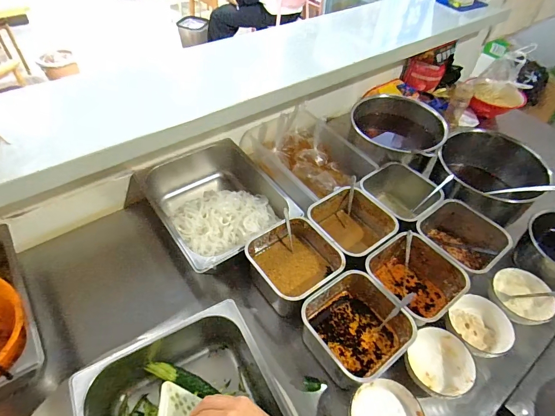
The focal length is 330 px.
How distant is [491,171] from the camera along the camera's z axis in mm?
905

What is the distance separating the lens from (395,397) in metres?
0.553

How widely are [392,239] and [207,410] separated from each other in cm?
47.0

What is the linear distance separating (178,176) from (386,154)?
543 millimetres

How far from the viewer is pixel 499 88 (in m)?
1.115

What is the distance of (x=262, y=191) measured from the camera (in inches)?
32.45

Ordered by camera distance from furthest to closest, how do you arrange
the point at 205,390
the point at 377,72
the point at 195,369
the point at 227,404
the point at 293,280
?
the point at 377,72 → the point at 293,280 → the point at 195,369 → the point at 205,390 → the point at 227,404

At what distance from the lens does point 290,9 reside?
2566mm

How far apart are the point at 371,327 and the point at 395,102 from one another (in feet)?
2.042

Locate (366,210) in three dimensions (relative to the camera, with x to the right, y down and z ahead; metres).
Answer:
(0.206, 0.006, 0.775)

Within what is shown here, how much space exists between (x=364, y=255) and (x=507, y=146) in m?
0.528

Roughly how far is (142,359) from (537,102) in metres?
2.775

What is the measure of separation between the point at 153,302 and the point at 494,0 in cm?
166.7

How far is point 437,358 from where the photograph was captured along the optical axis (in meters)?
0.625

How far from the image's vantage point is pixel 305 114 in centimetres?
99.6

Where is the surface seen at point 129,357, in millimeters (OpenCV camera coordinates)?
(-237, 239, 535)

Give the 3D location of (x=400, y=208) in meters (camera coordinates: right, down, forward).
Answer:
(0.326, 0.001, 0.883)

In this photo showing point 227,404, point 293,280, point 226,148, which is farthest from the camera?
point 226,148

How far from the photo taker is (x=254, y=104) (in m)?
0.798

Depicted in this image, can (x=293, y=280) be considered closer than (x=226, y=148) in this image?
Yes

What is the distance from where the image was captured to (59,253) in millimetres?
779

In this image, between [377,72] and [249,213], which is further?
[377,72]

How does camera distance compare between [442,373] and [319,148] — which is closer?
[442,373]
